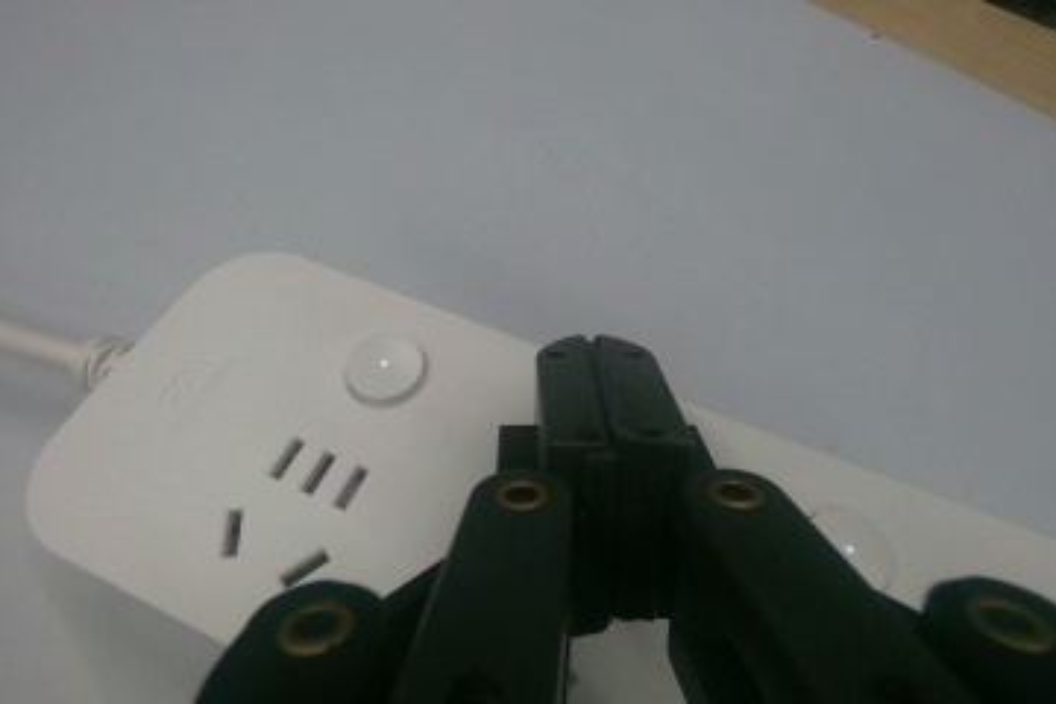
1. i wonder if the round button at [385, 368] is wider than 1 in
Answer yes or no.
No.
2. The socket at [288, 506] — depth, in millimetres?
Close to 101 mm.
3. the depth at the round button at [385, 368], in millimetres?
The round button at [385, 368] sits about 113 mm away.
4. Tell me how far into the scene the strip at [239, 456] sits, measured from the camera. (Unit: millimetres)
106 mm, roughly.
